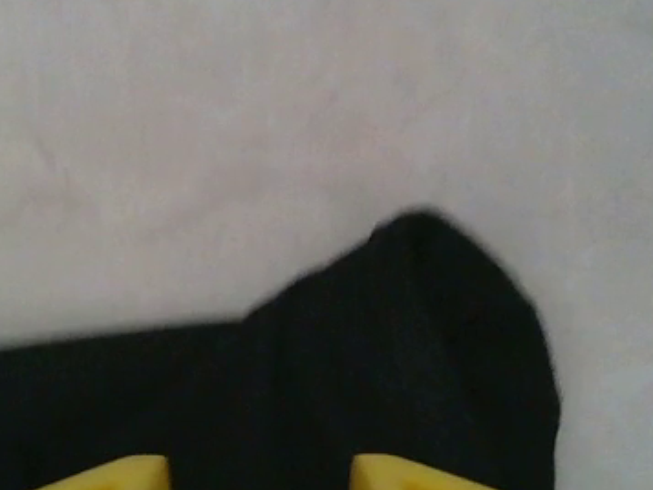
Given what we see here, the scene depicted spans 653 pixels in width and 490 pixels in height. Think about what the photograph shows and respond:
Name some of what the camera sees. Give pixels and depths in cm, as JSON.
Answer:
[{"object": "pale table", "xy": [222, 2], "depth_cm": 22.4}, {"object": "black shirt", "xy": [364, 350], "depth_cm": 18.8}]

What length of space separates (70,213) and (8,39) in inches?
2.58

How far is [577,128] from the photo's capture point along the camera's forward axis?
0.210 m

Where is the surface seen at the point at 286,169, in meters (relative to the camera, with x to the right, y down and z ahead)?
(-0.012, -0.023, 0.214)

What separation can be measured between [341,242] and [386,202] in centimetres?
1.8

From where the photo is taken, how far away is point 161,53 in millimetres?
223

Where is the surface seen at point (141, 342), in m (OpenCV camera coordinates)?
(-0.053, 0.028, 0.201)

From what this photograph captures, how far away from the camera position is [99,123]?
0.220 m

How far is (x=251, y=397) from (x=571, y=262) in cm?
9.5

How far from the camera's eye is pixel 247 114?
0.713ft

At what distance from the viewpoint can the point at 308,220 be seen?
0.211 metres

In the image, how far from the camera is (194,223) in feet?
0.699

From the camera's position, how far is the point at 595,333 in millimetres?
201

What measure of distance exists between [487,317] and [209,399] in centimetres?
7.7

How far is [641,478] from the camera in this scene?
0.195m
